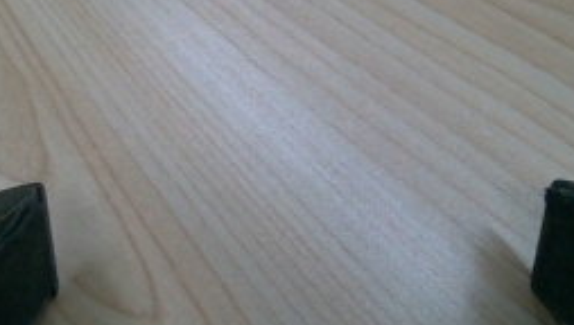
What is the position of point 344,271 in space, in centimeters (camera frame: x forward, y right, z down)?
(9.9, 1.1, 2.2)

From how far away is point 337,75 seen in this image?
12.0cm

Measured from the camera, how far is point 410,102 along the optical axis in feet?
0.387

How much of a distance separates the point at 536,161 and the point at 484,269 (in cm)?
3.0

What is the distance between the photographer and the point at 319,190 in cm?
10.6

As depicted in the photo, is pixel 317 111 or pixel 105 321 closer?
pixel 105 321

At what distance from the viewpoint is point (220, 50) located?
4.75 inches

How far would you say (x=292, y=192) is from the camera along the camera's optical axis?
0.105 meters

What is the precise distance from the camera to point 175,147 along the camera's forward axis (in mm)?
108

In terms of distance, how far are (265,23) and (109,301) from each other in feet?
0.251

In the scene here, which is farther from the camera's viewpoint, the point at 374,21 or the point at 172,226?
the point at 374,21

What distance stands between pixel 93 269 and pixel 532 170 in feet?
0.314

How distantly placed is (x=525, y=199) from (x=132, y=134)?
87mm

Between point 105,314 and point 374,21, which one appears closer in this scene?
point 105,314

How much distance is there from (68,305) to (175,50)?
6.4 cm

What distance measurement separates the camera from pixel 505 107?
12.0 centimetres

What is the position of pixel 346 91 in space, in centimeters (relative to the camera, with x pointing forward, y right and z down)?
(11.8, 1.4, -1.7)

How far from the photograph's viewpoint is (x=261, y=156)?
0.108 metres

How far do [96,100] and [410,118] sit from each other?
0.073 meters

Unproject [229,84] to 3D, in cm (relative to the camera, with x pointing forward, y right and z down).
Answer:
(11.6, -1.4, -1.9)

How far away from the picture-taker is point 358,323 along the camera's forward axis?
0.094 meters
